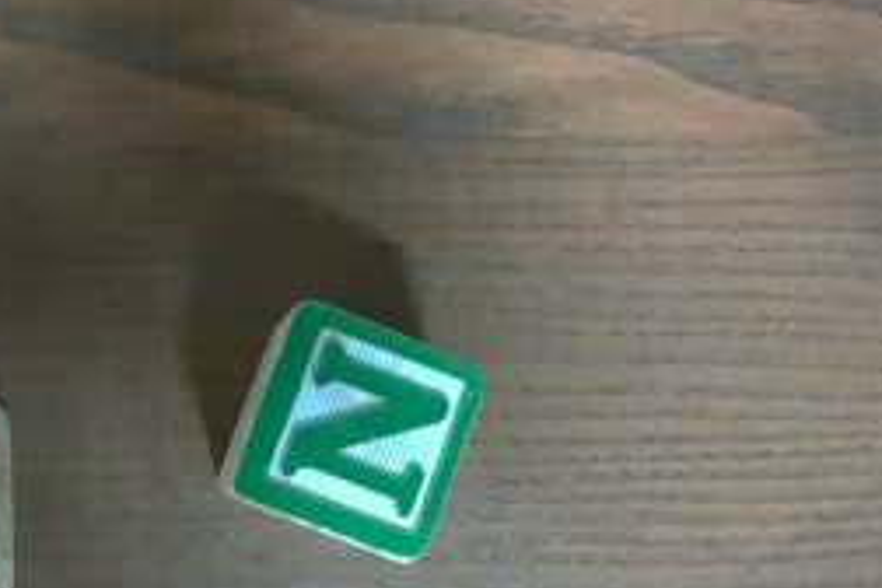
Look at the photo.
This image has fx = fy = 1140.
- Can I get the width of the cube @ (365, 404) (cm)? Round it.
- approx. 3 centimeters
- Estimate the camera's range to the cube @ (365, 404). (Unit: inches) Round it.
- approx. 6 inches
